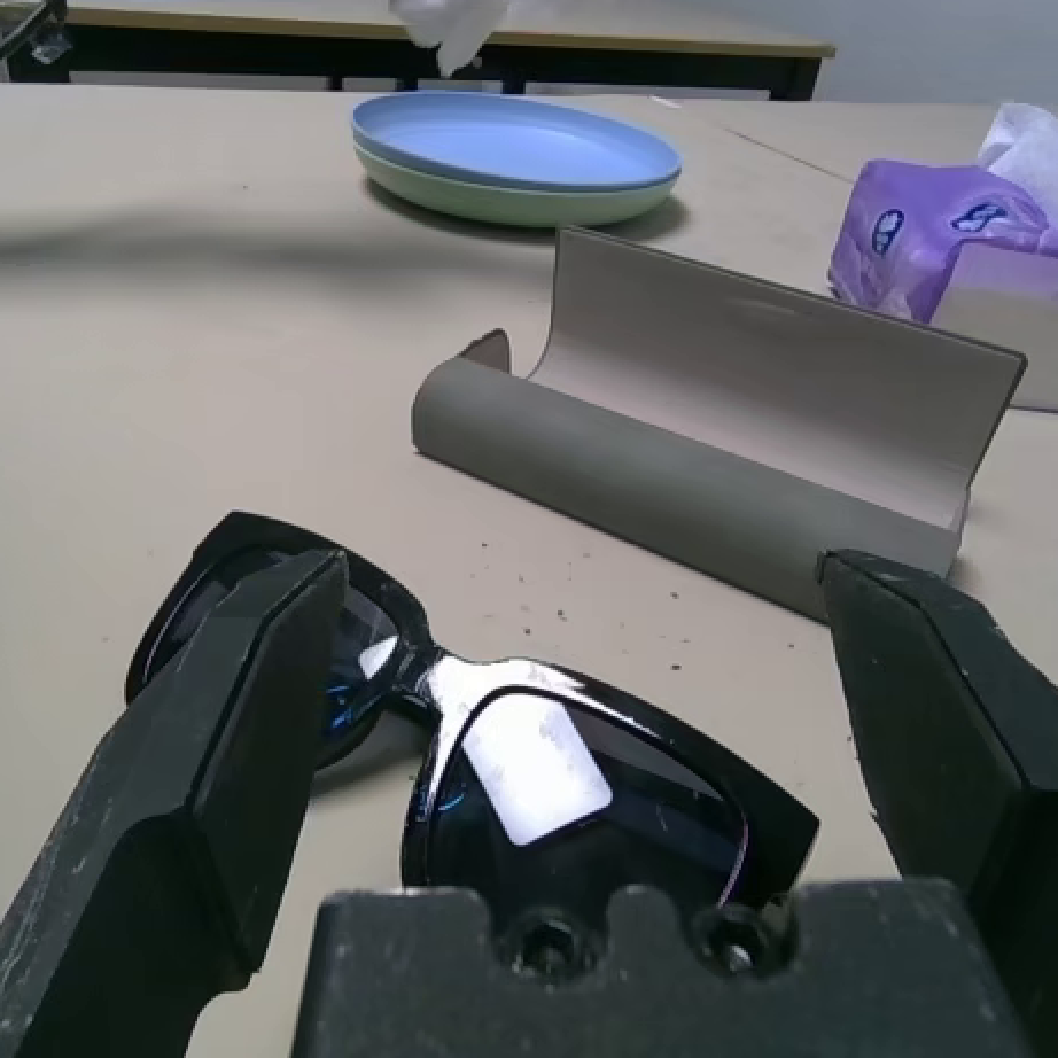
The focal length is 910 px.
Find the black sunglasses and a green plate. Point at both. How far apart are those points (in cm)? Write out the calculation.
Black sunglasses: at (524, 751), depth: about 15.9 cm
Green plate: at (506, 198), depth: about 45.1 cm
Offset across the image: about 19.6 cm
Depth offset = 45.1 - 15.9 = 29.2 cm
Distance = sqrt(offset across the image^2 + depth offset^2) = sqrt(19.6^2 + 29.2^2) = 35.2 cm
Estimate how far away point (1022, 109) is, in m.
0.39
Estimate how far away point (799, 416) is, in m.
0.30
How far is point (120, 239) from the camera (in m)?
0.39
